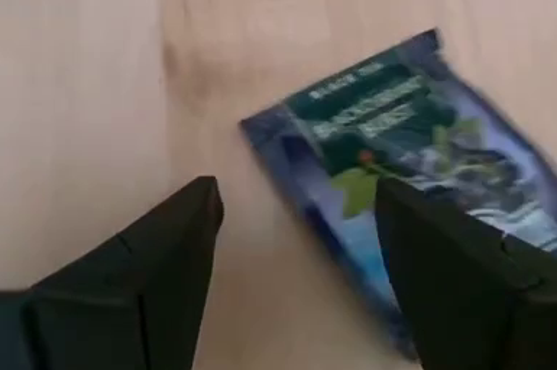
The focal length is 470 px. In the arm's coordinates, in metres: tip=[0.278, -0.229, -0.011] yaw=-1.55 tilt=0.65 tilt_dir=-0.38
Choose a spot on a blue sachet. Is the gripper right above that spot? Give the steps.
Blue sachet: pixel (424, 166)
Where the gripper would land: (297, 201)
Offset right in the picture ~ 0.027 m
Offset up in the picture ~ 0.007 m
Picture right, in the arm's axes = (cos(yaw), sin(yaw)) = (cos(-1.55), sin(-1.55)) = (0.021, -1.000)
Picture up, in the arm's axes = (-sin(yaw), cos(yaw)) = (1.000, 0.021)
Move = offset right * picture right + offset up * picture up = 0.027 * (0.021, -1.000) + 0.007 * (1.000, 0.021) = (0.008, -0.027) m
Goal = tip + move = (0.278, -0.229) + (0.008, -0.027) = (0.286, -0.256) m
Distance to move = sqrt(0.008**2 + (-0.027)**2) = 0.028 m
Lined up (within 0.02 m)? 0.028 >= 0.02, so no
